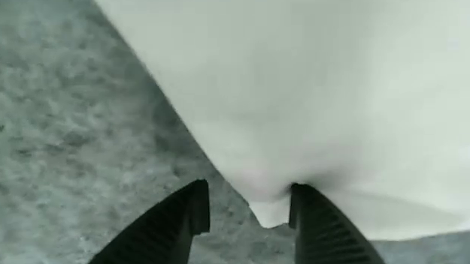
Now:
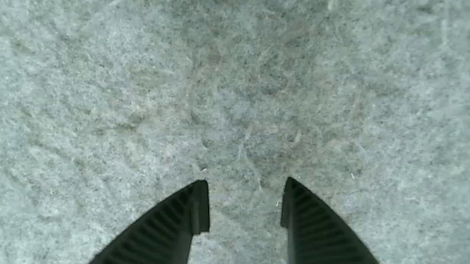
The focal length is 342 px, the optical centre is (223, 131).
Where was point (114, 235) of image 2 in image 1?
[60, 259]
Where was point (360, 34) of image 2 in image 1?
moved
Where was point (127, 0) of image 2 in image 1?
moved
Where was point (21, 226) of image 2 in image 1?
out of view
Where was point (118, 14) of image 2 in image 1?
moved
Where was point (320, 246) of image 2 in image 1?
on the gripper
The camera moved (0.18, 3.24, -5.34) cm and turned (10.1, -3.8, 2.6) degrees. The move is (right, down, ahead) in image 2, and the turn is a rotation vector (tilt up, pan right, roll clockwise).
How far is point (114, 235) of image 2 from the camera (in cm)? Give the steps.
Match in image 1: (60, 259)
Lens distortion: small
With the camera's turn undone = (60, 259) rotated by (-10.1, 3.8, -2.6) degrees = (82, 336)
Parallax in y = 336 - 235 = 101 px
Pixels from centre = 336 - 131 = 205 px
Depth = (focal length · move down - pixels from centre · move ahead) / parallax = (342 · 3.24 - 205 · (-5.34)) / 101 = (1108.08 - (-1094.7)) / 101 = 2202.78 / 101 = 21.8 cm
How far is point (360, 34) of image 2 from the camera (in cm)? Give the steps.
Match in image 1: it moved, so can't triangulate
Depth ≈ 14.7 cm
